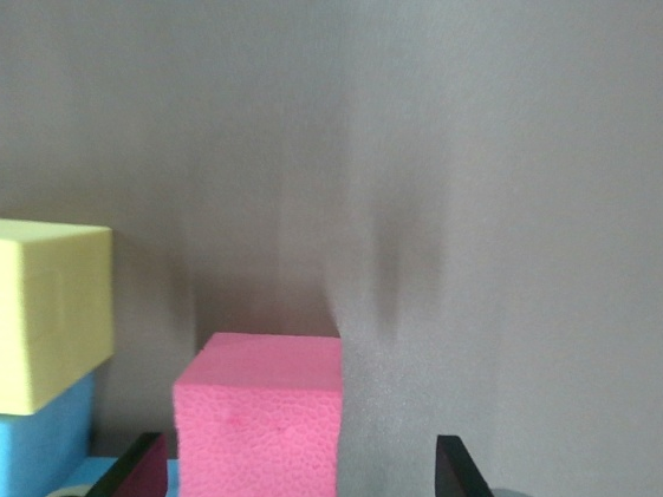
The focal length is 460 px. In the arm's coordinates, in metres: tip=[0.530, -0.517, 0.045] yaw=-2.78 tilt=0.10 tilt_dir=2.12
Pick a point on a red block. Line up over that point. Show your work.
Red block: pixel (258, 431)
Where the gripper would land: (301, 461)
Gap right in the image ≈ -0.012 m
Gap up in the image ≈ 0.021 m
Image right, in the arm's axes = (cos(yaw), sin(yaw)) = (cos(-2.78), sin(-2.78)) = (-0.935, -0.354)
Image up, in the arm's axes = (-sin(yaw), cos(yaw)) = (0.354, -0.935)
Move = gap right × image right + gap up × image up = -0.012 × (-0.935, -0.354) + 0.021 × (0.354, -0.935) = (0.019, -0.015) m
Goal = tip + move = (0.530, -0.517) + (0.019, -0.015) = (0.549, -0.532) m
Distance to move = √(0.019² + (-0.015)²) = 0.024 m
Lined up already (within 0.02 m)? 0.024 ≥ 0.02, so no
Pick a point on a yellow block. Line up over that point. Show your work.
Yellow block: pixel (25, 314)
Where the gripper would land: (301, 461)
Gap right in the image ≈ -0.089 m
Gap up in the image ≈ 0.057 m
Image right, in the arm's axes = (cos(yaw), sin(yaw)) = (cos(-2.78), sin(-2.78)) = (-0.935, -0.354)
Image up, in the arm's axes = (-sin(yaw), cos(yaw)) = (0.354, -0.935)
Move = gap right × image right + gap up × image up = -0.089 × (-0.935, -0.354) + 0.057 × (0.354, -0.935) = (0.103, -0.022) m
Goal = tip + move = (0.530, -0.517) + (0.103, -0.022) = (0.633, -0.539) m
Distance to move = √(0.103² + (-0.022)²) = 0.105 m
Lined up already (within 0.02 m)? 0.105 ≥ 0.02, so no
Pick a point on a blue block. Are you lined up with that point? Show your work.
Blue block: pixel (13, 448)
Where the gripper would land: (301, 461)
Gap right in the image ≈ -0.100 m
Gap up in the image ≈ 0.009 m
Image right, in the arm's axes = (cos(yaw), sin(yaw)) = (cos(-2.78), sin(-2.78)) = (-0.935, -0.354)
Image up, in the arm's axes = (-sin(yaw), cos(yaw)) = (0.354, -0.935)
Move = gap right × image right + gap up × image up = -0.100 × (-0.935, -0.354) + 0.009 × (0.354, -0.935) = (0.097, 0.027) m
Goal = tip + move = (0.530, -0.517) + (0.097, 0.027) = (0.627, -0.490) m
Distance to move = √(0.097² + 0.027²) = 0.101 m
Lined up (within 0.02 m)? 0.101 ≥ 0.02, so no
